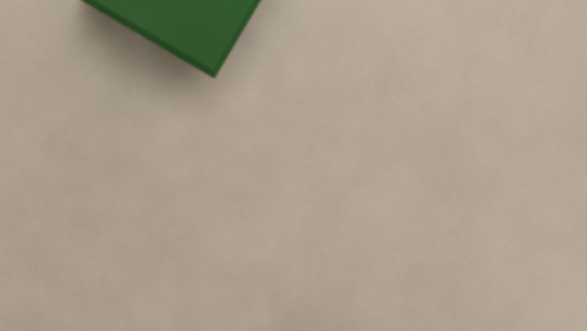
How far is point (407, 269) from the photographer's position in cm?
19.3

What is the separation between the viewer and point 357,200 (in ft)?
0.616

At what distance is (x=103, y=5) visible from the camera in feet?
0.468

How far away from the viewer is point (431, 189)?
19.1 cm

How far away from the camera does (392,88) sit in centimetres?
18.5

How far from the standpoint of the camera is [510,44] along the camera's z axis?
18.9 centimetres
